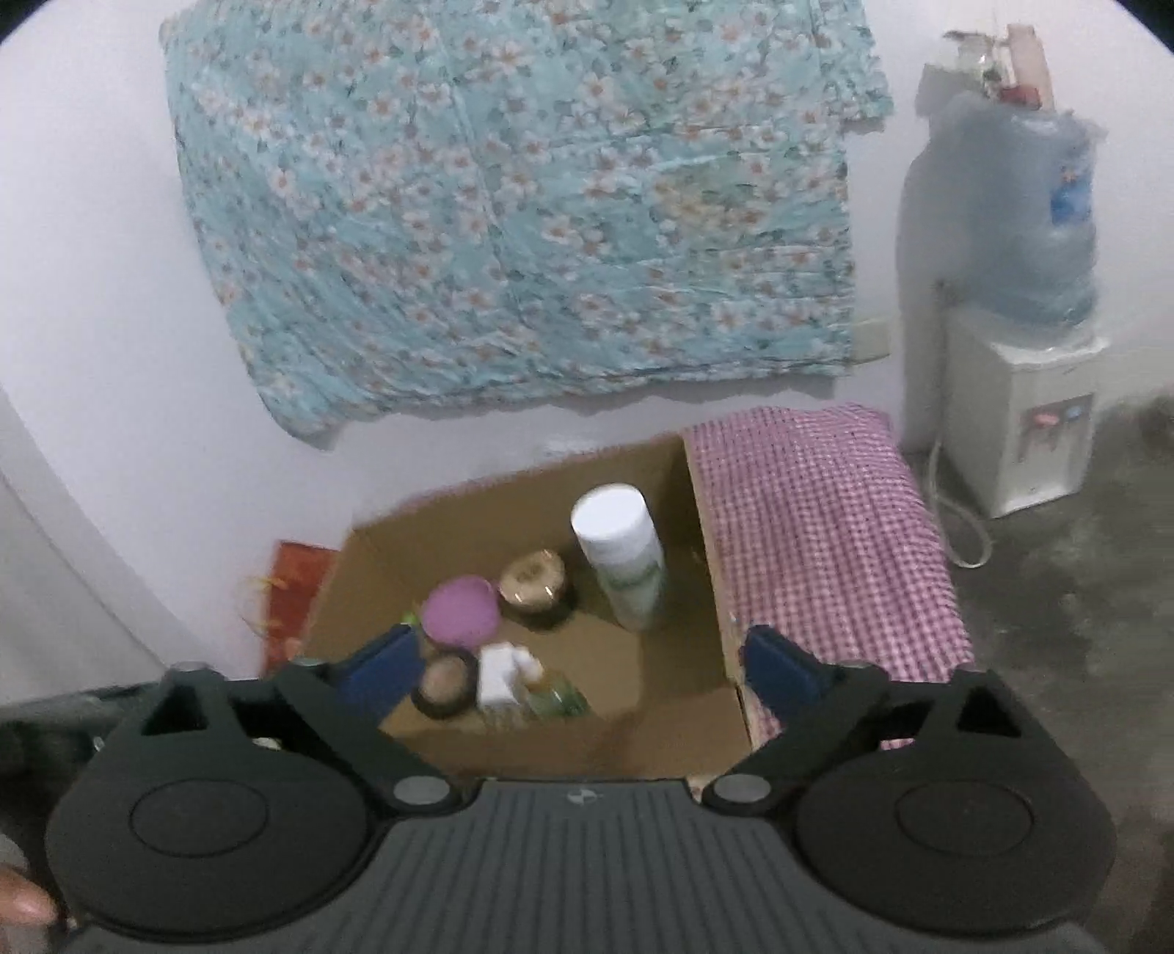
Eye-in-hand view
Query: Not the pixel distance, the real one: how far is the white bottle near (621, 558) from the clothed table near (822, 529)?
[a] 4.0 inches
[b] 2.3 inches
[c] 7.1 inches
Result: c
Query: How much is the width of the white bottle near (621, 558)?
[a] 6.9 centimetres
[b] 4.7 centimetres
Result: b
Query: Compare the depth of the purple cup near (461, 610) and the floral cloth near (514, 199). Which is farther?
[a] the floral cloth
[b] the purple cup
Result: a
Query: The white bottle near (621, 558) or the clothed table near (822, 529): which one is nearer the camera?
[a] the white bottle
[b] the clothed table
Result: a
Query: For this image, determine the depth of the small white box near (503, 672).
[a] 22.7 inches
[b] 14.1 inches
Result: b
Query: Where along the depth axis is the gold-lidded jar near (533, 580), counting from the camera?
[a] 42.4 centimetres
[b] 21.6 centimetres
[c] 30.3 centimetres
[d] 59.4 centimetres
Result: a
